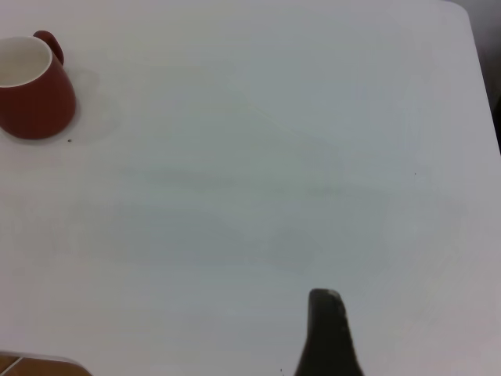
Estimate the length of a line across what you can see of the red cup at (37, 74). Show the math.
Real size ≈ 12.2 cm
Endpoints: (37, 31), (37, 138)
Apparent size = 138 − 31 = 107 px
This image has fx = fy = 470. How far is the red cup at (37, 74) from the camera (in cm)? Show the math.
Depth = focal length × real size ÷ apparent size = 470 × 12.2 ÷ 107 = 53.6 cm
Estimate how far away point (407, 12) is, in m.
0.695
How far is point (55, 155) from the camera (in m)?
0.554
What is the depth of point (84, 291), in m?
0.475
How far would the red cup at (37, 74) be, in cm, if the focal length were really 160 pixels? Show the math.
Depth = focal length × real size ÷ apparent size = 160 × 12.2 ÷ 107 = 18.2 cm
